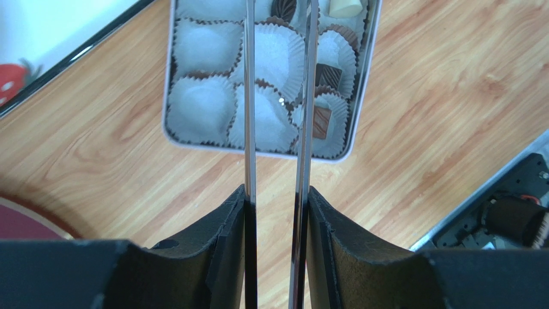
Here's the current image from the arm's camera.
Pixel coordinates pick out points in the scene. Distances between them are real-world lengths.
point [201, 18] → point [282, 65] length - 8.6 centimetres
point [282, 65] camera distance - 28.0 centimetres
point [202, 134]-point [387, 165] closer to camera - point [202, 134]
